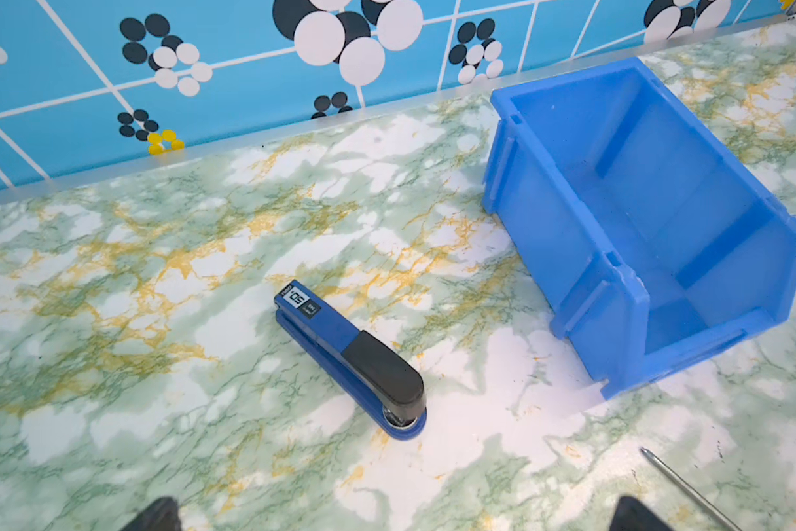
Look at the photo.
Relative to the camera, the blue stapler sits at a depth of 0.300m.
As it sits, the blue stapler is 0.058m tall.
